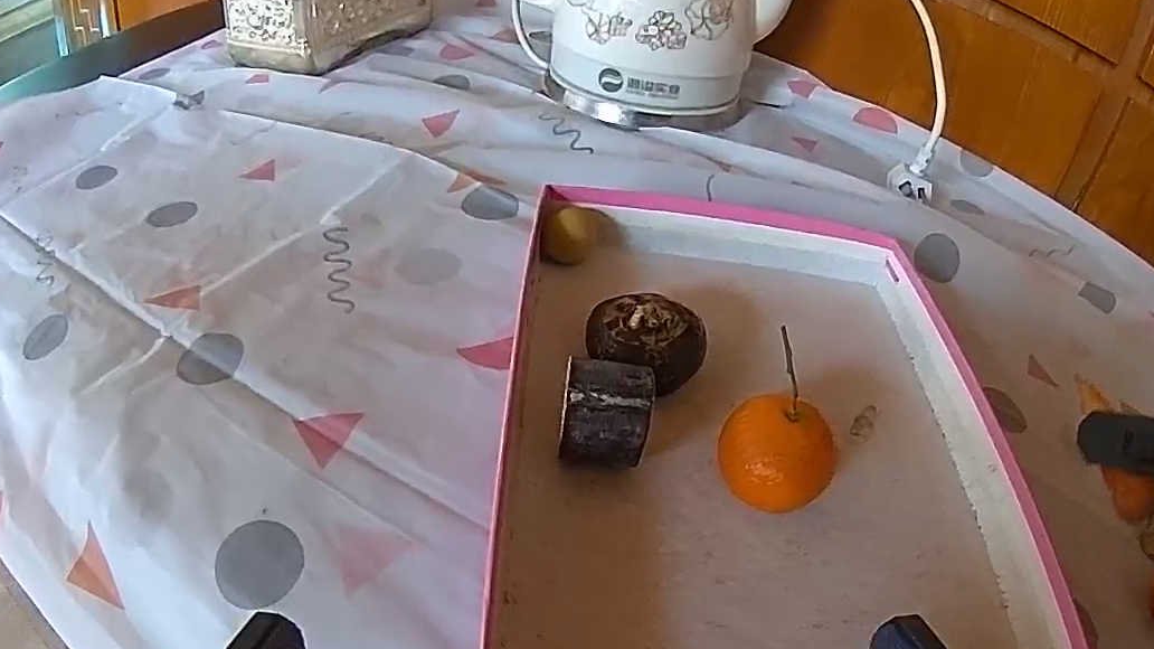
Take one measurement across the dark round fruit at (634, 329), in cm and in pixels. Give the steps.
True size ~ 4.7 cm
Edge pixels: (594, 306), (700, 367)
Size in pixels = sqrt((700 - 594)**2 + (367 - 306)**2) = 122 px
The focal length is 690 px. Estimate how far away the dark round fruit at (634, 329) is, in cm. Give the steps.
Distance = focal length * true size / size in pixels = 690 * 4.7 / 122 = 26.6 cm
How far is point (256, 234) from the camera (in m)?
0.321
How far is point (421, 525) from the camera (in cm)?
21.6
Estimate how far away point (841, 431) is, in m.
0.268
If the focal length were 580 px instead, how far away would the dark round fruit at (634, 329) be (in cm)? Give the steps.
Distance = focal length * true size / size in pixels = 580 * 4.7 / 122 = 22.3 cm
